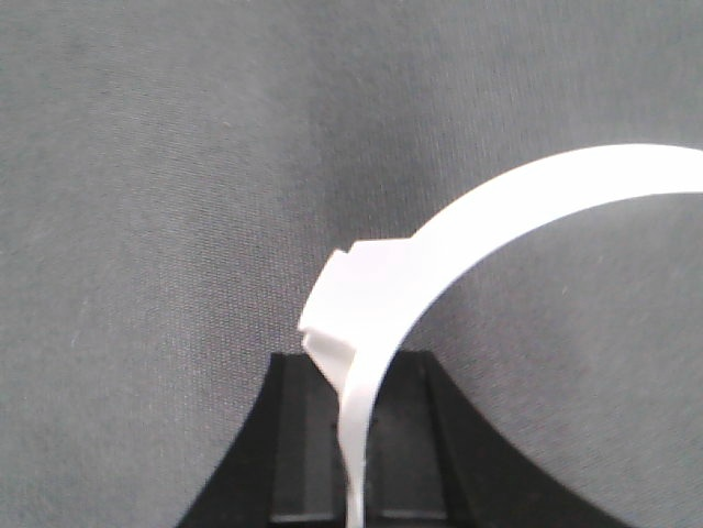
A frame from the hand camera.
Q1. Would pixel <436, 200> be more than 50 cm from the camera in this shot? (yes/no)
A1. No

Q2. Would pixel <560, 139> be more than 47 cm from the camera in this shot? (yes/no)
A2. No

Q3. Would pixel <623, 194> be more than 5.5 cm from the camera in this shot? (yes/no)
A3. Yes

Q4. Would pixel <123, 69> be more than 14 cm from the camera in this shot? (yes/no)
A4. Yes

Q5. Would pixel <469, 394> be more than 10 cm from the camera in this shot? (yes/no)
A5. Yes

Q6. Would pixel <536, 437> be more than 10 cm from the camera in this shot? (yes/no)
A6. Yes

